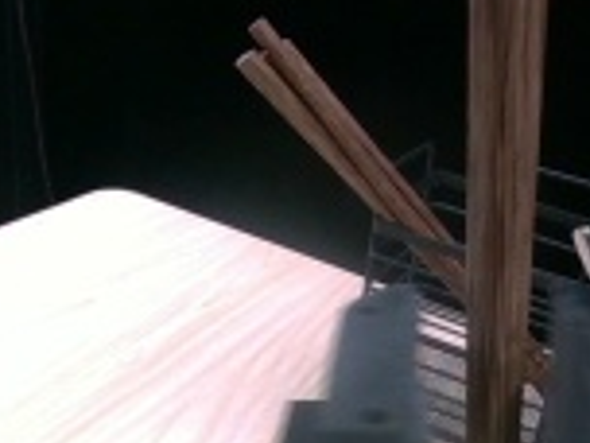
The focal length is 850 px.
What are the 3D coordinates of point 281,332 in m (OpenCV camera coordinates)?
(-0.007, 0.070, 0.532)

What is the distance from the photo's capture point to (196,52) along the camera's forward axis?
1.429 metres

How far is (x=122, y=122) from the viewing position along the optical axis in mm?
1557

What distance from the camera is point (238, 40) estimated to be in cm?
137.7

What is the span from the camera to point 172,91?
4.847ft

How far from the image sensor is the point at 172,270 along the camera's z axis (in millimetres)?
589

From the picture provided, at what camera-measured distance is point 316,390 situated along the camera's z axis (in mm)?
479

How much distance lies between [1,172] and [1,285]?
1136mm

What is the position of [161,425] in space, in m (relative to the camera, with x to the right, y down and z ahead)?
(-0.068, 0.106, 0.439)

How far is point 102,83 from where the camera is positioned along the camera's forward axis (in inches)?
60.97

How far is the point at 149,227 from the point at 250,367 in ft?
0.620

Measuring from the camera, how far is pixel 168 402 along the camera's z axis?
457mm

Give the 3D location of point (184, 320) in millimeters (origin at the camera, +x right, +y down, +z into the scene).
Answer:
(-67, 62, 532)

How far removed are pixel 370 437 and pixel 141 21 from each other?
145.2cm

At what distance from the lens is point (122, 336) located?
1.674 ft

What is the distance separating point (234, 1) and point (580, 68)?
0.552 metres

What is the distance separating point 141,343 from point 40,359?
5.6 centimetres

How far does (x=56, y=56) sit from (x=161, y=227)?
3.368 ft
